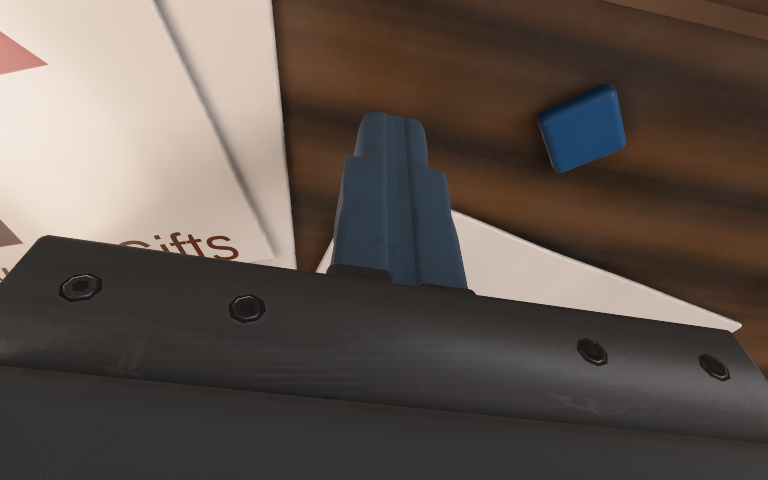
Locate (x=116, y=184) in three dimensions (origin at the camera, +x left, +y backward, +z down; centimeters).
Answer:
(10.3, -17.3, -2.1)

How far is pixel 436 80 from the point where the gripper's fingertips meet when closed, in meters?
0.027

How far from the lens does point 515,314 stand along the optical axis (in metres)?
0.069

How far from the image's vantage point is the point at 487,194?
18.4cm

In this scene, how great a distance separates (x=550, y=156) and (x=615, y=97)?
0.028 meters

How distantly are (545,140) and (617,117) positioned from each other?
0.024 m

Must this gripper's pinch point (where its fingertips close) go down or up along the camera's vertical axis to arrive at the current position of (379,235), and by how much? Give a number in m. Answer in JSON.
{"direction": "down", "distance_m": 0.032}

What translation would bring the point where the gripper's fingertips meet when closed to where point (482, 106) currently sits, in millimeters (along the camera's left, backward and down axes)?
(-34, -9, -15)

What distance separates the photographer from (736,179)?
17.9 cm

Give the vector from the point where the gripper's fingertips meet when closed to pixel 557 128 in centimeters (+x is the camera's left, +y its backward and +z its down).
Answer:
(-5.9, -0.6, -0.6)

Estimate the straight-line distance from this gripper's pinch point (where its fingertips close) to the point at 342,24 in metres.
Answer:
0.039

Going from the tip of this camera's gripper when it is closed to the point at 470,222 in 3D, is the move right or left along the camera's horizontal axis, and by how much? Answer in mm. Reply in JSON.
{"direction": "right", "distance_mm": 35}

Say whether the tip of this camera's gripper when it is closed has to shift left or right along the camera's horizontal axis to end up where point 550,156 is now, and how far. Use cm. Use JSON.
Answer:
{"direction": "right", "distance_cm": 6.0}

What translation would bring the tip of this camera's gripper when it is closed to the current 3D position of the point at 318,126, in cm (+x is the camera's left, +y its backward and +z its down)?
(2.5, -1.4, -0.9)

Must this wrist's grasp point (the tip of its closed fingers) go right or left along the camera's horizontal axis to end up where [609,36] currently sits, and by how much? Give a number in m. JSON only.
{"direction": "right", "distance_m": 0.071}

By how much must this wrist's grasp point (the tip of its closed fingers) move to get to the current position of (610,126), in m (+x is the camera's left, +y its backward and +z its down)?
(-0.077, -0.006, -0.007)

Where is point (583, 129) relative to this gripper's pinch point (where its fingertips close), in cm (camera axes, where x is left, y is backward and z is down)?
(-6.8, -0.6, -0.6)

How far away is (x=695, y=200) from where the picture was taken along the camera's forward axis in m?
0.186

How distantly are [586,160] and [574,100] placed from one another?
24 millimetres

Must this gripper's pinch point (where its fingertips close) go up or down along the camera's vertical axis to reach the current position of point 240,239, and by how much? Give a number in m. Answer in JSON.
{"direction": "down", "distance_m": 0.032}
